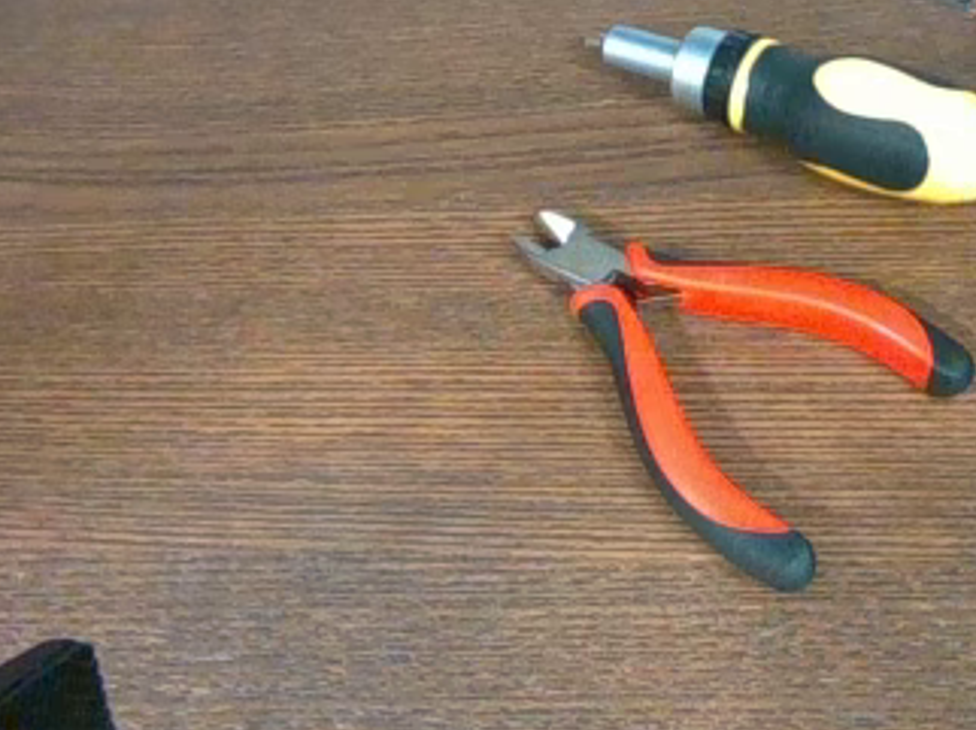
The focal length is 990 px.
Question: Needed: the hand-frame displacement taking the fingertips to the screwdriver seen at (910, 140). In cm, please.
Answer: Estimate: 7.6 centimeters to the right, 1.5 centimeters up and 15.1 centimeters forward.

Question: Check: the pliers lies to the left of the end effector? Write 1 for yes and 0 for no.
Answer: 0

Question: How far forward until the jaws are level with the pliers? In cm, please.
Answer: Approx. 13.4 centimeters.

